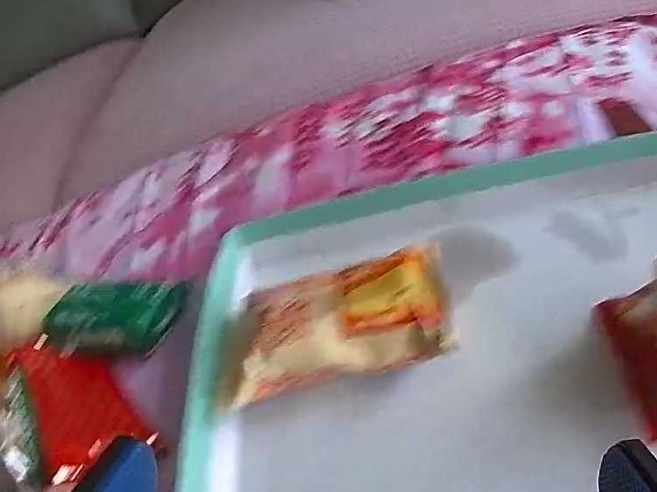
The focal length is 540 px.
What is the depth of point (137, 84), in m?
0.536
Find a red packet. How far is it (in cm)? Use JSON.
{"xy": [81, 406], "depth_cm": 23.4}
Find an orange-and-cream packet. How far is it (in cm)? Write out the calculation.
Position in the image: (375, 315)
Edge pixels: (245, 348), (446, 295)
Size in the image = √((446 − 245)² + (348 − 295)²) = 208 px
Actual size ≈ 8.2 cm
Depth = focal length × actual size ÷ size in the image = 540 × 8.2 ÷ 208 = 21.3 cm
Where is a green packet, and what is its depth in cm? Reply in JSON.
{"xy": [95, 315], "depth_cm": 25.5}
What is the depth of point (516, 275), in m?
0.240
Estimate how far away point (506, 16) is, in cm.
41.1
